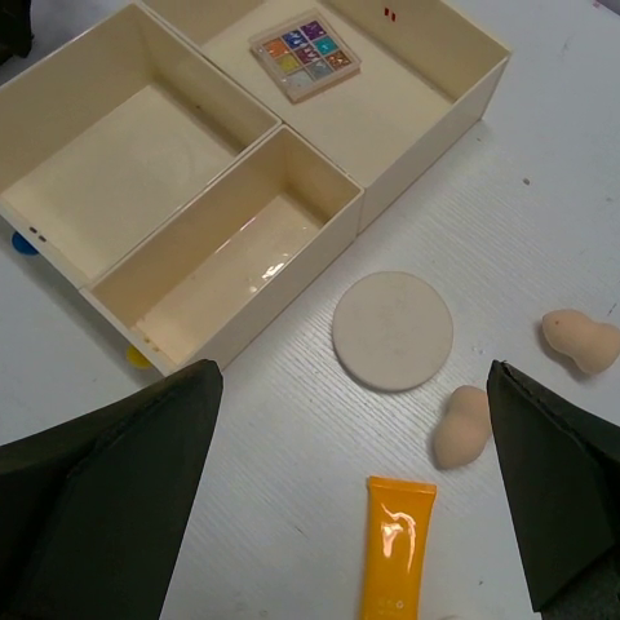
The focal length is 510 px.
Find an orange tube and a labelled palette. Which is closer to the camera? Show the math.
Orange tube: pixel (398, 503), depth ~ 33.2 cm
Labelled palette: pixel (301, 52), depth ~ 43.5 cm
Comparison: 33.2 < 43.5
Answer: orange tube
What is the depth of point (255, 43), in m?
0.44
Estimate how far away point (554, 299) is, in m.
0.40
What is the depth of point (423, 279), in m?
0.39
